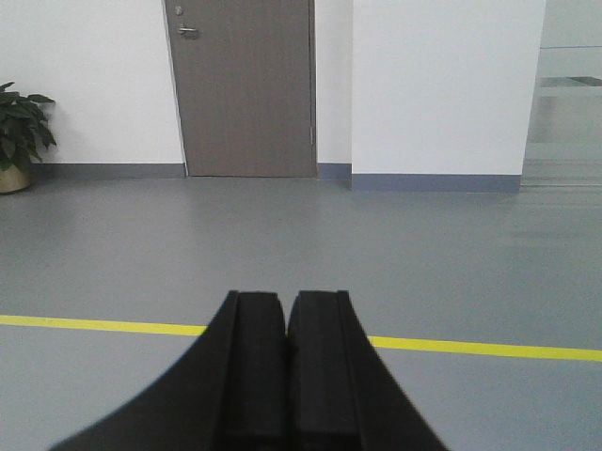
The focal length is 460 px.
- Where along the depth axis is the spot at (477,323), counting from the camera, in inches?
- It's about 62.4 in away.
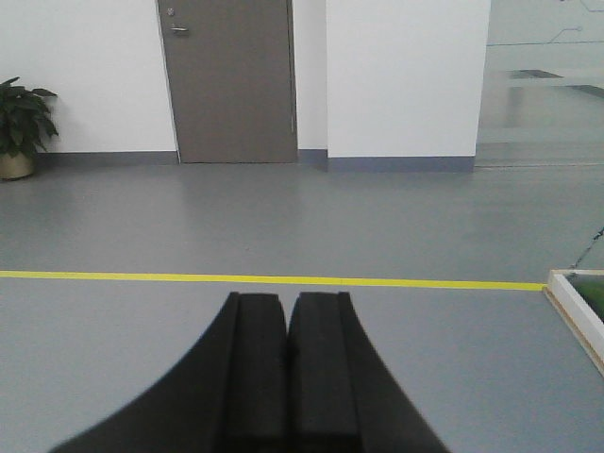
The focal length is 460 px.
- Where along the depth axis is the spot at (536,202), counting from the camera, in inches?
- It's about 100.6 in away.
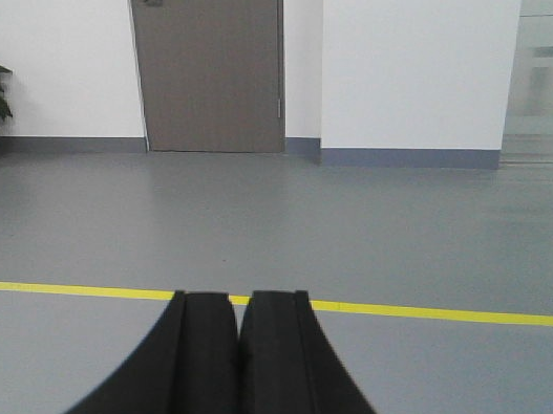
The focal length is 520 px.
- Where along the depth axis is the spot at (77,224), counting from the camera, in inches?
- It's about 93.9 in away.
